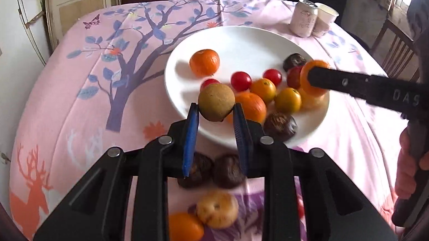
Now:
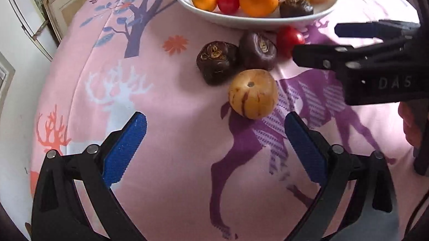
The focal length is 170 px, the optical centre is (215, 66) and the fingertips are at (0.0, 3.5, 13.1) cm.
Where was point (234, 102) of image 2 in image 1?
[200, 217]
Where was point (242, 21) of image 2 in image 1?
[220, 143]
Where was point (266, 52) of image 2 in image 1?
[237, 176]
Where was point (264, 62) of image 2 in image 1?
[232, 184]
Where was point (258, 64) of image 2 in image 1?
[226, 185]
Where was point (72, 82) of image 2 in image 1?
[54, 129]
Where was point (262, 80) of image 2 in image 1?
[226, 204]
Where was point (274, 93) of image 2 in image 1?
[234, 215]
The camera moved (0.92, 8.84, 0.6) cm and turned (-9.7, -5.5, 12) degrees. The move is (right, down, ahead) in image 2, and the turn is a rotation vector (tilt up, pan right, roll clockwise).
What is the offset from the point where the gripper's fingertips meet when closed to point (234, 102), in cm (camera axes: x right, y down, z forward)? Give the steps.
Same point in image 1: (200, 217)
Lens distortion: too large to triangulate
Estimated depth ≈ 12.1 cm
Right of the camera = (x − centre x) × depth / focal length = (234 − 215) × 12.1 / 170 = 1.4 cm
Down from the camera = (y − centre y) × depth / focal length = (102 − 66) × 12.1 / 170 = 2.6 cm
Offset = (right, down, depth) − fingertips = (1.4, 2.6, 12.1) − (0.0, 3.5, 13.1) = (1.4, -0.9, -1.0) cm
Between the fingers? maybe
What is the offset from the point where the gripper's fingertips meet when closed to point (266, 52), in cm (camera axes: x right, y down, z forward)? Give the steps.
Same point in image 1: (237, 176)
Lens distortion: too large to triangulate
Estimated depth ≈ 15.1 cm
Right of the camera ≈ 4.7 cm
Down from the camera ≈ -1.3 cm
Offset = (right, down, depth) − fingertips = (4.7, -1.3, 15.1) − (0.0, 3.5, 13.1) = (4.7, -4.8, 2.0) cm
Between the fingers? no
